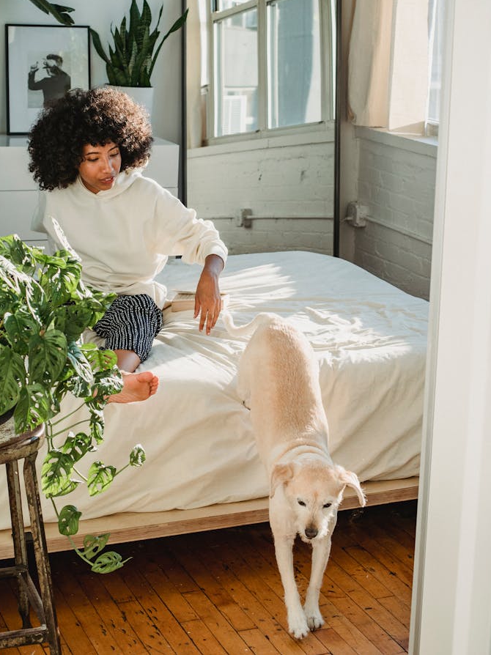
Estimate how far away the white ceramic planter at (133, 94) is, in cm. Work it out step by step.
Edge pixels: (109, 86), (151, 116)
Real span ≈ 23.3 cm
Apparent span = √((151 - 109)² + (116 - 86)²) = 52 px
Focal length ≈ 910 px
Depth = focal length × real span / apparent span = 910 × 23.3 / 52 = 407.8 cm
